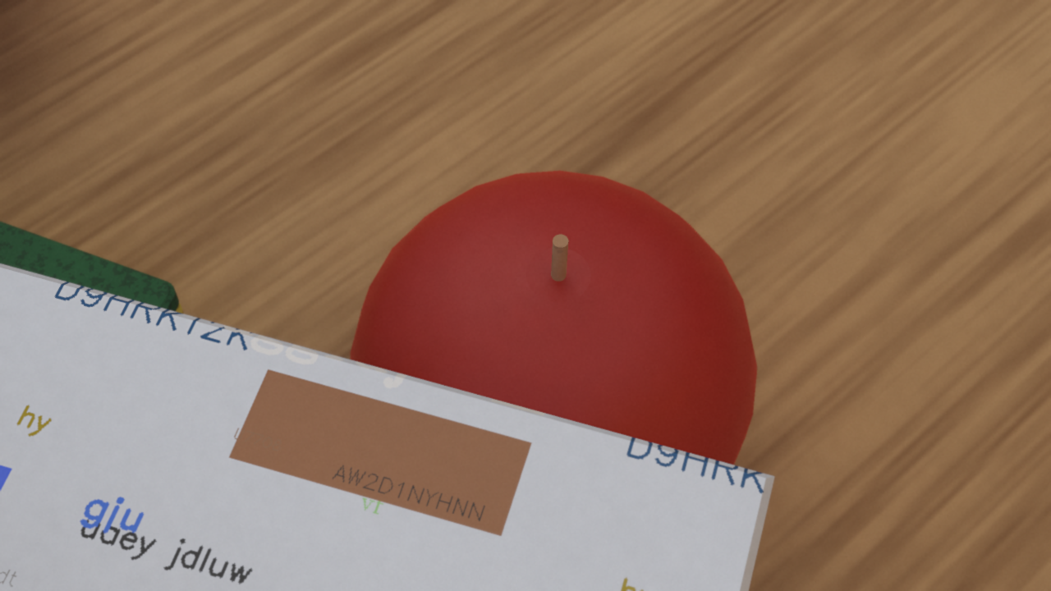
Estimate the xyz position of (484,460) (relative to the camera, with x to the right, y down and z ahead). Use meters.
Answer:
(-0.004, 0.015, 0.135)

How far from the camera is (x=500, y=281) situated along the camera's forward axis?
0.238 metres

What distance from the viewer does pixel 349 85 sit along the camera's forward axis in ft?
1.129

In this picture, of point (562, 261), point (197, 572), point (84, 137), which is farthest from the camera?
point (84, 137)

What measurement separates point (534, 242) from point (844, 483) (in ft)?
0.309

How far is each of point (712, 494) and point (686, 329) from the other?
10.7cm

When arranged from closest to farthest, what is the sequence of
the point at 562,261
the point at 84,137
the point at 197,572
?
the point at 197,572 < the point at 562,261 < the point at 84,137

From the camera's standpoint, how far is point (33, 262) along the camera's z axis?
0.285 metres

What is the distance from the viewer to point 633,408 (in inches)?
9.16

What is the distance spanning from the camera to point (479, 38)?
352mm

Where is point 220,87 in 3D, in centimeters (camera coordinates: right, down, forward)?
(-7.2, -4.9, 34.3)

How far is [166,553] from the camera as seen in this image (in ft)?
0.426

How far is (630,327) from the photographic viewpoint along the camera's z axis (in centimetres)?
23.5

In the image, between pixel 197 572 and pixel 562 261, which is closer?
pixel 197 572

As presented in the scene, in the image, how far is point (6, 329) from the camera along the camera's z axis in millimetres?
141

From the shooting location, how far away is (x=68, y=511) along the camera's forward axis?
132 millimetres

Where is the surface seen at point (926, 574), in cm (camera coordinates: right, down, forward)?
(7.8, 5.5, 28.3)

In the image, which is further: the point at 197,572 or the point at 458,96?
the point at 458,96

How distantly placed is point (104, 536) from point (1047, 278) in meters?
0.244

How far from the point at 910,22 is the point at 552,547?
260mm

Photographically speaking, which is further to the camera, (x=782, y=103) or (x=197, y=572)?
(x=782, y=103)

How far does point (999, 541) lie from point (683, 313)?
0.309 ft

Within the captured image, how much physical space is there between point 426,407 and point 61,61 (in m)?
0.242
